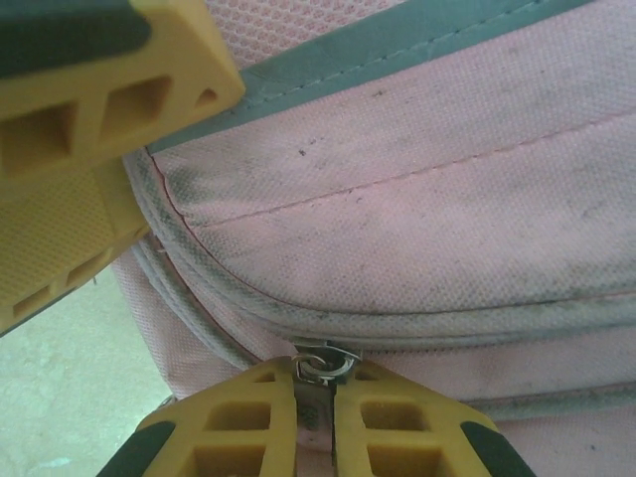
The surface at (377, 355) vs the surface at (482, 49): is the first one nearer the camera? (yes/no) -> No.
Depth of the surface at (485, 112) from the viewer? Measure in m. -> 0.069
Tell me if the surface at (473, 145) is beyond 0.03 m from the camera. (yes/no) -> Yes.
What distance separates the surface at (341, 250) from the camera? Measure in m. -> 0.077
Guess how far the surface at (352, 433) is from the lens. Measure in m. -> 0.060
